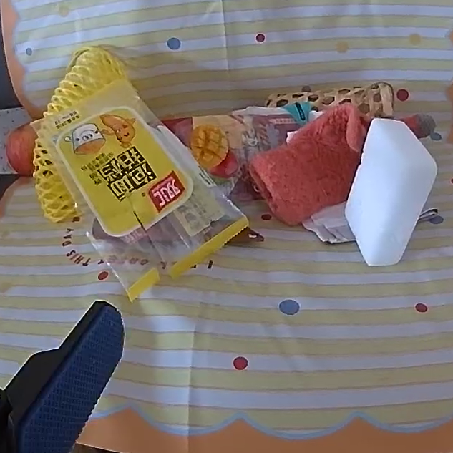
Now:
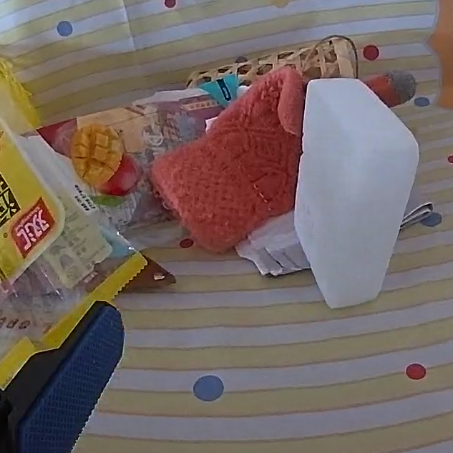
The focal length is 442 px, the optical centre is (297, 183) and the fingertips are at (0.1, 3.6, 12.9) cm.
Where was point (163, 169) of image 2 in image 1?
[262, 164]
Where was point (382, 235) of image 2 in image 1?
[405, 226]
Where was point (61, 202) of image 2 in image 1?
[189, 176]
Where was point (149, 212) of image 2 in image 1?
[242, 192]
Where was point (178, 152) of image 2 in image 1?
[271, 153]
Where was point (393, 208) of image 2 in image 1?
[414, 210]
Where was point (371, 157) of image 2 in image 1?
[406, 176]
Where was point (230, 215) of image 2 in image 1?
[303, 200]
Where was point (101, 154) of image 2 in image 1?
[213, 147]
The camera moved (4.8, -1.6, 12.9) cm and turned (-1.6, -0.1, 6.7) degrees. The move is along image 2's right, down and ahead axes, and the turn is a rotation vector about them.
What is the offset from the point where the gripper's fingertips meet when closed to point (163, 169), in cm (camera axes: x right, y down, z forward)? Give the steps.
In image 1: (262, 164)
Lens distortion: small
Corrected for the turn = (262, 164) rotated by (1.6, 0.1, -6.7) degrees = (260, 156)
Disparity in x = 260 - 163 = 97 px
Pixels from centre = 260 - 297 = -37 px
Depth = (focal length · move right - pixels from centre · move ahead) / disparity = (442 · 4.8 - (-37) · 12.9) / 97 = (2121.6 - (-477.3)) / 97 = 2598.9 / 97 = 26.8 cm
Right of the camera ≈ -8.4 cm
Down from the camera ≈ -0.9 cm
Offset = (right, down, depth) - fingertips = (-8.4, -0.9, 26.8) - (0.1, 3.6, 12.9) = (-8.5, -4.5, 13.9) cm
Is that point where the fingertips would close? no
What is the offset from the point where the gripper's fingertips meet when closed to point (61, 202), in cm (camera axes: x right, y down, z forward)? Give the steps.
In image 1: (189, 176)
Lens distortion: too large to triangulate
Depth by eye ≈ 23.3 cm
Right of the camera ≈ -13.8 cm
Down from the camera ≈ 1.1 cm
Offset = (right, down, depth) - fingertips = (-13.8, 1.1, 23.3) - (0.1, 3.6, 12.9) = (-13.9, -2.5, 10.4) cm
Is that point where the fingertips would close? no
